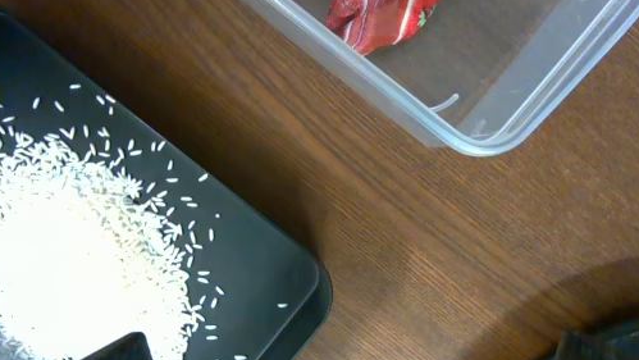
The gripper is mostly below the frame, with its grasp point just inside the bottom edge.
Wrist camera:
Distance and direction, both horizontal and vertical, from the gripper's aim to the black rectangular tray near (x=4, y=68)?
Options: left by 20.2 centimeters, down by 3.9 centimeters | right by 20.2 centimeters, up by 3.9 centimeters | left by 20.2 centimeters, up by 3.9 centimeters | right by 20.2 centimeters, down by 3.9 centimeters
left by 20.2 centimeters, up by 3.9 centimeters
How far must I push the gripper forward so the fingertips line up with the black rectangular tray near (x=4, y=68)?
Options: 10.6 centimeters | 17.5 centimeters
17.5 centimeters
